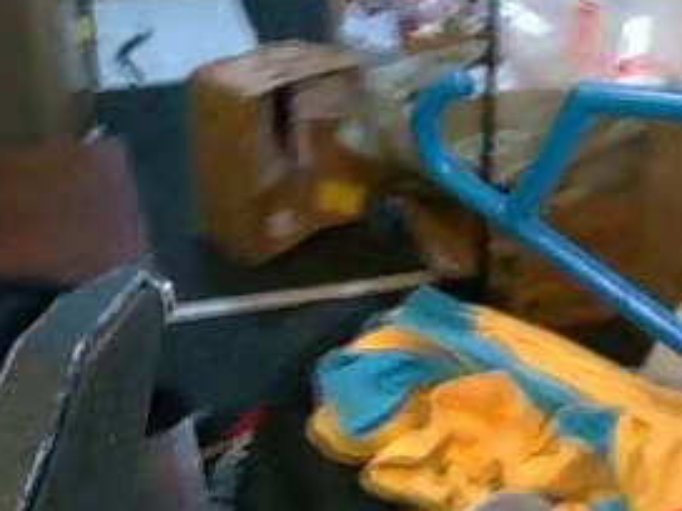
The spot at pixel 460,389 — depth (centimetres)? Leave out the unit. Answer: 60.9
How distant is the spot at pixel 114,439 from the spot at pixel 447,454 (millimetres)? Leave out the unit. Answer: 510
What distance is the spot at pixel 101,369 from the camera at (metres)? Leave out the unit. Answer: 0.092
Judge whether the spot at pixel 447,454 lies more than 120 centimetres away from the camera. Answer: no
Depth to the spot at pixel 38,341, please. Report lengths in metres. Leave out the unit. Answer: 0.093
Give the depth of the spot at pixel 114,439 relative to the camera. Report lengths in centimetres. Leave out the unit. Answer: 9.4
